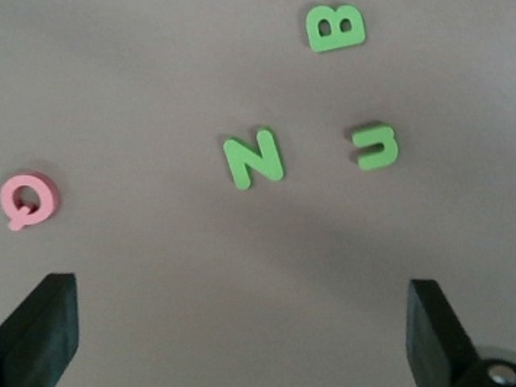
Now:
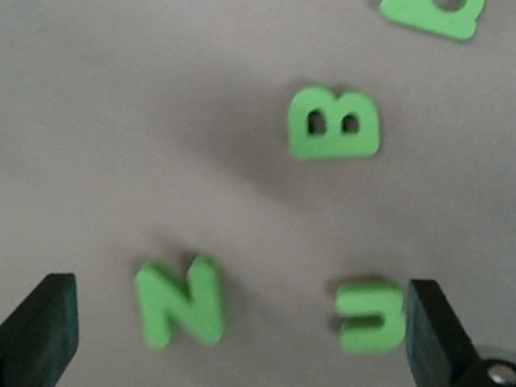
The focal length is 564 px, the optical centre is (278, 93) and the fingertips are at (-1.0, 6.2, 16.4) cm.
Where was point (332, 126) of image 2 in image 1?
[334, 28]
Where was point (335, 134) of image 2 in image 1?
[337, 33]
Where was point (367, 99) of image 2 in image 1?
[354, 8]
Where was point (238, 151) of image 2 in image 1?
[277, 54]
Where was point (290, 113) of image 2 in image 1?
[307, 24]
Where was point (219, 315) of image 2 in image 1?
[280, 162]
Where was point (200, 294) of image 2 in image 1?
[266, 150]
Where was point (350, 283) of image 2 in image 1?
[359, 128]
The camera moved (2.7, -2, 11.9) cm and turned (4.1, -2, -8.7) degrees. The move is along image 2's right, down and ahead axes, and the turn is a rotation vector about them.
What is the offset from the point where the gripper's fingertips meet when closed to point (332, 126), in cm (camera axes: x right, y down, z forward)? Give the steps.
Same point in image 1: (334, 28)
Lens distortion: small
Without the rotation = (334, 28) rotated by (-4.1, 2, 8.7) degrees = (360, 79)
Parallax in y = 79 - 126 = -47 px
Pixels from centre = 79 - 93 = -14 px
Depth = (focal length * move down - pixels from centre * move ahead) / parallax = (564 * (-2) - (-14) * 11.9) / (-47) = (-1128 - (-166.6)) / (-47) = -961.4 / (-47) = 20.5 cm
Right of the camera = (x - centre x) * depth / focal length = (332 - 278) * 20.5 / 564 = 2.0 cm
Down from the camera = (y - centre y) * depth / focal length = (126 - 93) * 20.5 / 564 = 1.2 cm
Offset = (right, down, depth) - fingertips = (2.0, 1.2, 20.5) - (-1.0, 6.2, 16.4) = (3.0, -5.0, 4.1) cm
Between the fingers? no
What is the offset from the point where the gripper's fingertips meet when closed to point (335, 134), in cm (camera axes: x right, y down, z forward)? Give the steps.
Same point in image 1: (337, 33)
Lens distortion: small
Without the rotation = (337, 33) rotated by (-4.1, 2, 8.7) degrees = (362, 84)
Parallax in y = 84 - 134 = -50 px
Pixels from centre = 84 - 93 = -9 px
Depth = (focal length * move down - pixels from centre * move ahead) / parallax = (564 * (-2) - (-9) * 11.9) / (-50) = (-1128 - (-107.1)) / (-50) = -1020.9 / (-50) = 20.4 cm
Right of the camera = (x - centre x) * depth / focal length = (335 - 278) * 20.4 / 564 = 2.1 cm
Down from the camera = (y - centre y) * depth / focal length = (134 - 93) * 20.4 / 564 = 1.5 cm
Offset = (right, down, depth) - fingertips = (2.1, 1.5, 20.4) - (-1.0, 6.2, 16.4) = (3.1, -4.7, 4.0) cm
Between the fingers? no
